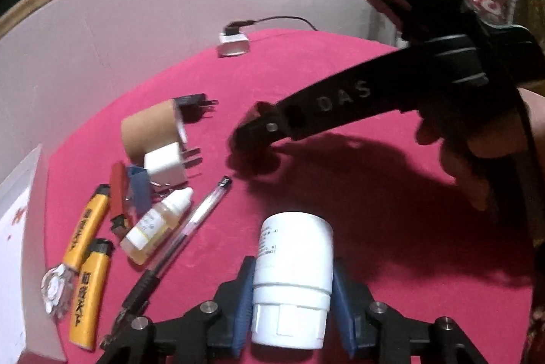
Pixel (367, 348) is 44 mm above the work surface.
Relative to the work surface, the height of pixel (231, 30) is 39 mm.
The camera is 124 mm above the work surface.
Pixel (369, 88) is 93 mm above the work surface.
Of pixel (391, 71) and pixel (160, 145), pixel (160, 145) is lower.
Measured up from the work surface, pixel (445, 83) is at 102 mm.
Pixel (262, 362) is 0 mm above the work surface.
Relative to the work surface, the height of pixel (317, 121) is 77 mm.
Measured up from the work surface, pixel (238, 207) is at 0 mm.
